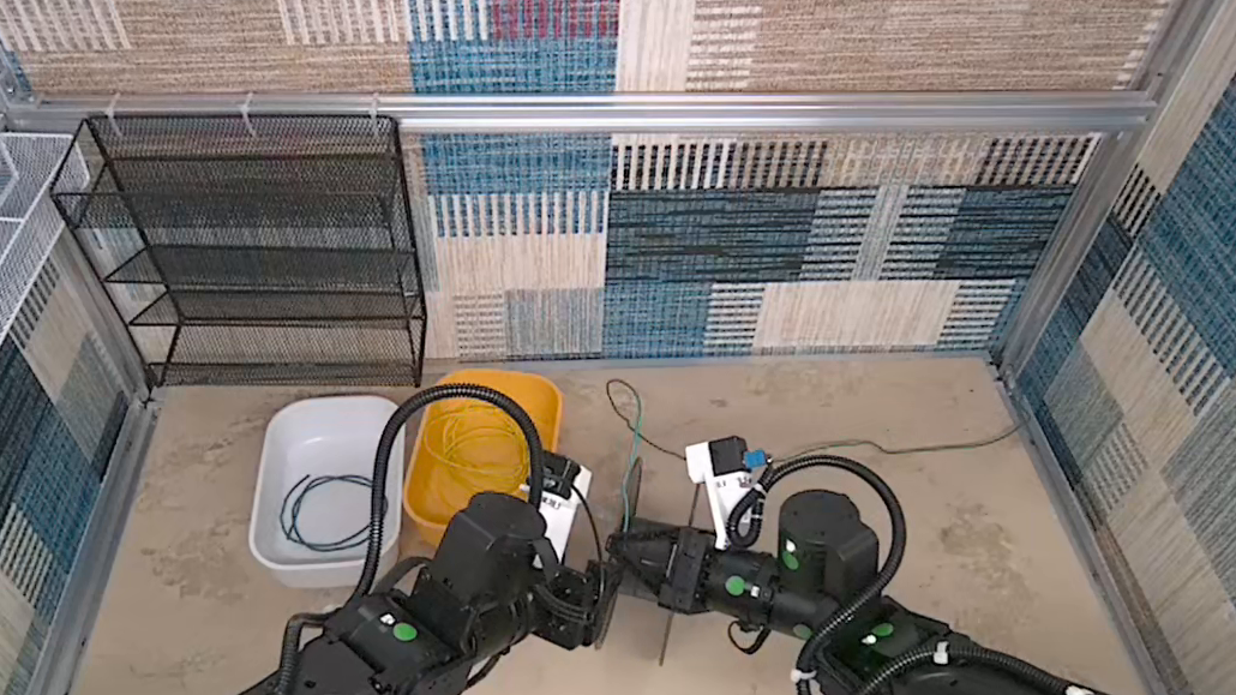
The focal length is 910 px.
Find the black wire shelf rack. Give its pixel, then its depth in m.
(240, 247), 1.123 m
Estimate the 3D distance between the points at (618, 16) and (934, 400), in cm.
65.2
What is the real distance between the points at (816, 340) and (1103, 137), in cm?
40.1
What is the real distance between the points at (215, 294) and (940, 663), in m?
0.945
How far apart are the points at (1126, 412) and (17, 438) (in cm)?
124.3
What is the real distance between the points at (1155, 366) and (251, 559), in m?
1.002
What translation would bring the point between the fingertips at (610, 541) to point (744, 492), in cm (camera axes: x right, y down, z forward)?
10.6, -4.6, -5.7
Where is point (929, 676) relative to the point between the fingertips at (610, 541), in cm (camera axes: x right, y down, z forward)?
19.4, 6.8, -20.7
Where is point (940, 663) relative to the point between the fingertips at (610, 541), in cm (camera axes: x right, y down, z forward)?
20.4, 6.1, -20.1
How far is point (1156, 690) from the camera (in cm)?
98.5
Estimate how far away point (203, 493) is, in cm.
111.8
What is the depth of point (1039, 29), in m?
0.940
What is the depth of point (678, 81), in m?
0.980
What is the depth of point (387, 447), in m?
0.646
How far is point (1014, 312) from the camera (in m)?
1.235
